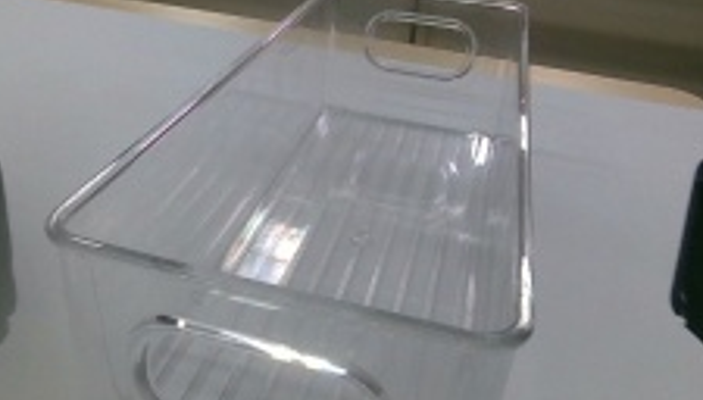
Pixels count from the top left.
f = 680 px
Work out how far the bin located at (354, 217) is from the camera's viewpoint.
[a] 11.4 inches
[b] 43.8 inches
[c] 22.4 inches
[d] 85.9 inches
[a] 11.4 inches
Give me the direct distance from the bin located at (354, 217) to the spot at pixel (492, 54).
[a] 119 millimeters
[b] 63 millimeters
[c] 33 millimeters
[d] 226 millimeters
[a] 119 millimeters
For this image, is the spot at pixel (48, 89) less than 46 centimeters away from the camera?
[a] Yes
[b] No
[a] Yes
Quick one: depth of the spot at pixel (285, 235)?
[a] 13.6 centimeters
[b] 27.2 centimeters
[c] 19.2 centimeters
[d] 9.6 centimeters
[b] 27.2 centimeters
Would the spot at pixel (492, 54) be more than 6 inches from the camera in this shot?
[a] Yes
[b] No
[a] Yes
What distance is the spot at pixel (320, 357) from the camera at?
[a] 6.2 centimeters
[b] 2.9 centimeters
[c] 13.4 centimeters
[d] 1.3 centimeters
[c] 13.4 centimeters
